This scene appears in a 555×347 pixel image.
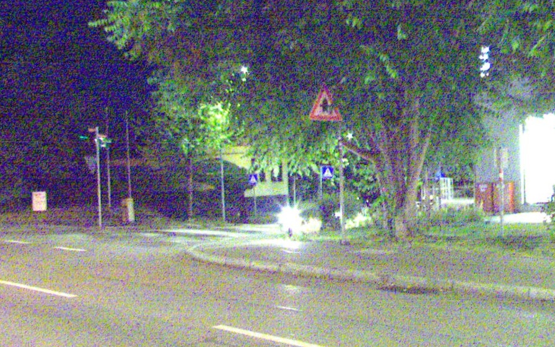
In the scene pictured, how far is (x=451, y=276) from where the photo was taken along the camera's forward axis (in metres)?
8.43

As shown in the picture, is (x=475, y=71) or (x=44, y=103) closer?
(x=475, y=71)

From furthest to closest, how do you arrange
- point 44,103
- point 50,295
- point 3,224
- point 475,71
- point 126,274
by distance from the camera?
point 44,103 → point 3,224 → point 126,274 → point 475,71 → point 50,295

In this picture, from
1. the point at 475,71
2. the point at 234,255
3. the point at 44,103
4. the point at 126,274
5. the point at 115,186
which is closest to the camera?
the point at 475,71

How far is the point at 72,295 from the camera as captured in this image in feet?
29.2

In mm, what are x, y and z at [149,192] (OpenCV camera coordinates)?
(-7958, 1168, 40380)

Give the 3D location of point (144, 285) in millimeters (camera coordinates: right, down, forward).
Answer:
(-1951, 1635, 9534)

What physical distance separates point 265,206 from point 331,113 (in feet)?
112

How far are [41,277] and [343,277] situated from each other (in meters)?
5.11

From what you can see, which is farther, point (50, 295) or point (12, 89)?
point (12, 89)

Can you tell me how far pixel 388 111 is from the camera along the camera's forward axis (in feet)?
42.0

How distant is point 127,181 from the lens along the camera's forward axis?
40065 millimetres

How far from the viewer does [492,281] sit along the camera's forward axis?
25.9 ft

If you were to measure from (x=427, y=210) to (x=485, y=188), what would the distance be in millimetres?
8096

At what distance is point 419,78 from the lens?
1058 centimetres

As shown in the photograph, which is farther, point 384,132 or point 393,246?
point 384,132

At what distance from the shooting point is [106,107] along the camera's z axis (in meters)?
38.6

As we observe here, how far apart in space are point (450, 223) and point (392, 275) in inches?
443

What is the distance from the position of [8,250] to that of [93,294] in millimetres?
8413

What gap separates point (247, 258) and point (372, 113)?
3.72 metres

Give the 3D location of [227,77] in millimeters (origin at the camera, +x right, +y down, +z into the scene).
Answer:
(-881, -1719, 11681)

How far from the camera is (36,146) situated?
30776 mm

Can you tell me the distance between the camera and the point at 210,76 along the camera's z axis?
12.5 m
